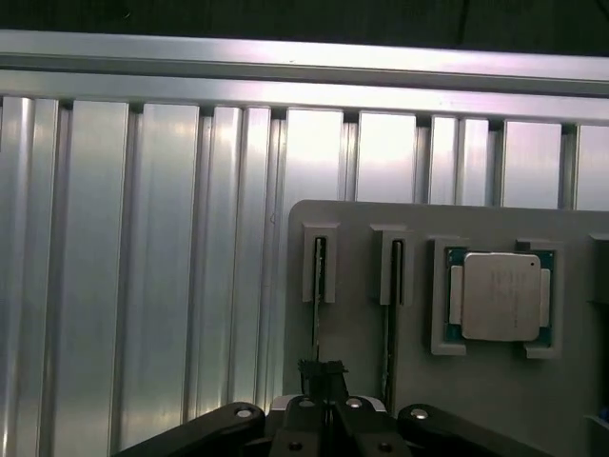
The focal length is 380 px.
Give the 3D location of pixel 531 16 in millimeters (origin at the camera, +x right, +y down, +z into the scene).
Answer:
(649, -616, 1055)

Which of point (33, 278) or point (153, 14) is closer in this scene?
point (33, 278)

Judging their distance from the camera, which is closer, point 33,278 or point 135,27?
point 33,278

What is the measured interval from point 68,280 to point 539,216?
25.8 cm

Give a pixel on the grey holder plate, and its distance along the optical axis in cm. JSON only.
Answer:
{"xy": [362, 343], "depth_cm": 19.4}

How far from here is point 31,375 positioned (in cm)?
20.5

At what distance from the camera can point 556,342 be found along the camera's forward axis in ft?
0.601

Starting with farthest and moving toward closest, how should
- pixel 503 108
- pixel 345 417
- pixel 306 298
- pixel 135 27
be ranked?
1. pixel 135 27
2. pixel 503 108
3. pixel 306 298
4. pixel 345 417

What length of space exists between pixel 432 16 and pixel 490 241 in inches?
42.85

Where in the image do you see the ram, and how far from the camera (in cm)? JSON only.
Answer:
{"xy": [318, 285], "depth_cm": 17.4}

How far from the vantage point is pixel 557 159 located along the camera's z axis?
20.2 centimetres

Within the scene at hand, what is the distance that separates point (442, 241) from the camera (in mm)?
186

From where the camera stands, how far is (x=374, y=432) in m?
0.090

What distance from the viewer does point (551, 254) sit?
184 millimetres

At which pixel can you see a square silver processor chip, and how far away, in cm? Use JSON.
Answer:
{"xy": [499, 296], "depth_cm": 18.1}

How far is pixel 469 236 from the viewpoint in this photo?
0.196 metres

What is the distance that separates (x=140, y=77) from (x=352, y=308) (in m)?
0.172

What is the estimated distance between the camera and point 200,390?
0.204 meters

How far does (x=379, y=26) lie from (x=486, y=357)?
1.080m

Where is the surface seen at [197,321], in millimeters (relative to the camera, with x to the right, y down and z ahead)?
(-58, 48, 205)
